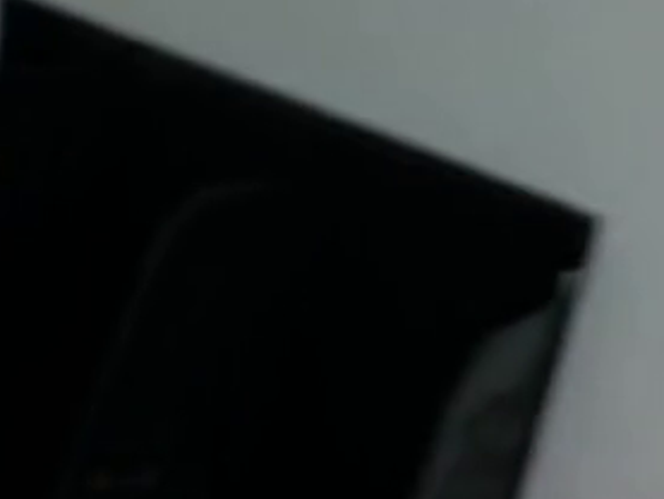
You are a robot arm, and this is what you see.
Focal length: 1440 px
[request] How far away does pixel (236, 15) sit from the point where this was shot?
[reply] 44.5 cm
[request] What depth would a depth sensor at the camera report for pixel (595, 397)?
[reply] 40.6 cm
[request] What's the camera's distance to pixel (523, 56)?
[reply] 40.6 cm
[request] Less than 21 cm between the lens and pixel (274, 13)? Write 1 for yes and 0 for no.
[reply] 0
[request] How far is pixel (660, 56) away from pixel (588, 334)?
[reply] 7.9 cm
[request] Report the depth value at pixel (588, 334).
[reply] 40.5 cm
